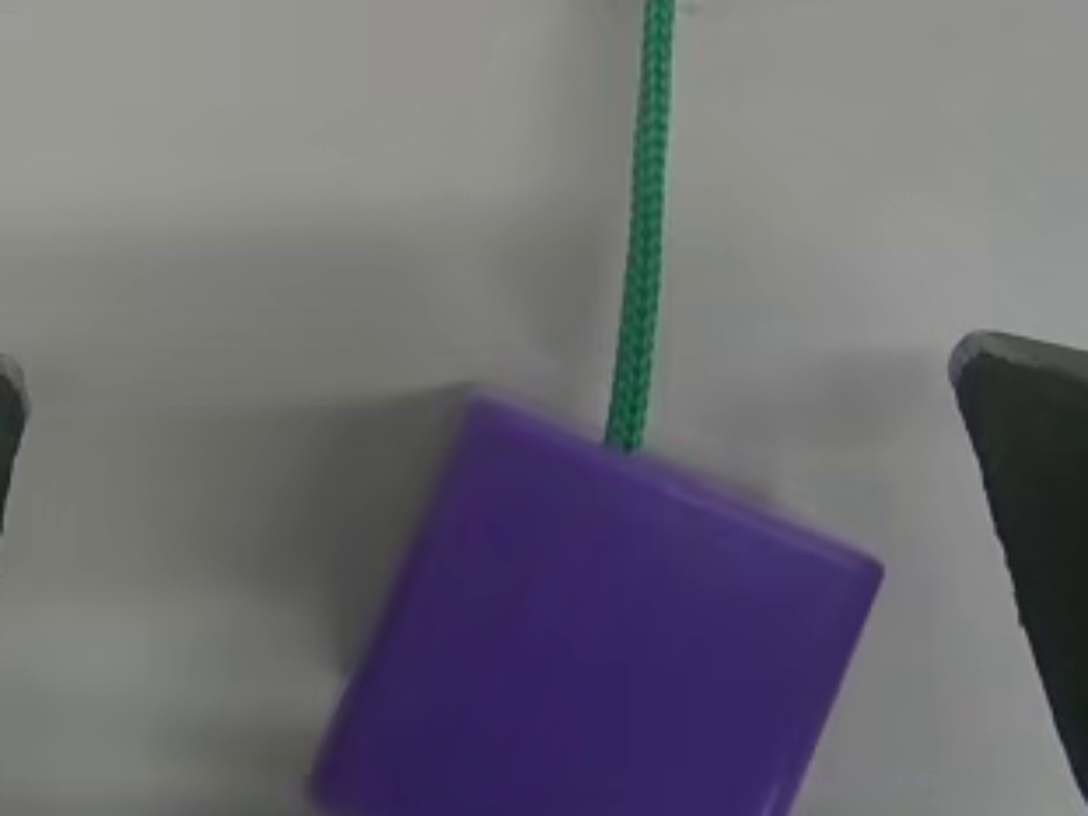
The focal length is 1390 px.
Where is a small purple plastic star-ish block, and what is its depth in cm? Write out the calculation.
Pixel: (589, 698)
Endpoints: (391, 596), (802, 773)
Span in pixels = √((802 - 391)² + (773 - 596)²) = 447 px
True span ≈ 2.8 cm
Distance = focal length · true span / span in pixels = 1390 · 2.8 / 447 = 8.7 cm
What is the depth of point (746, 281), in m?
0.111
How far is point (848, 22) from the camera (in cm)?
11.4
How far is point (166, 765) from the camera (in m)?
0.109
